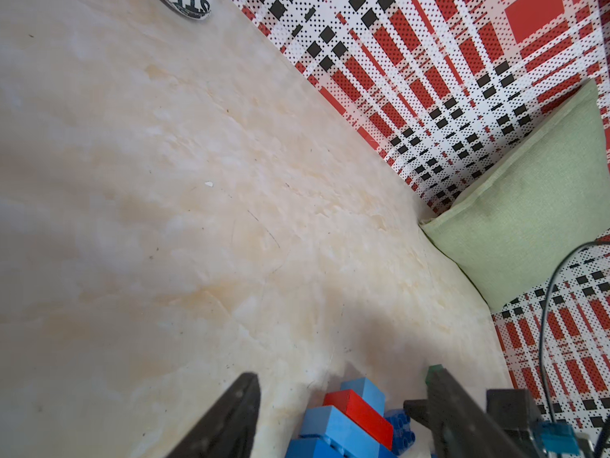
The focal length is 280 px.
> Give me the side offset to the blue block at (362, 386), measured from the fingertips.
Just about 1.8 cm right.
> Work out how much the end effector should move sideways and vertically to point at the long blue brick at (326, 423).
Slide 1.2 cm left and 13.0 cm down.
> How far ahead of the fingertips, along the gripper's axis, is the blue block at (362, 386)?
10.4 cm in the pointing direction.
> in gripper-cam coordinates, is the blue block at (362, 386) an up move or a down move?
Down, in its own frame.
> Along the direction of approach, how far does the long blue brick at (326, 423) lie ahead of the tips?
Roughly 6.2 cm ahead of the tips.
